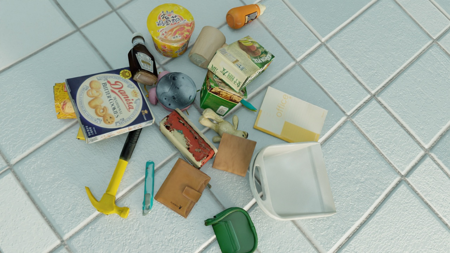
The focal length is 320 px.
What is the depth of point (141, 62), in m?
0.926
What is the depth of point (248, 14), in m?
1.044
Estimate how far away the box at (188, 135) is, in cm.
90.0
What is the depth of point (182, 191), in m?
0.865
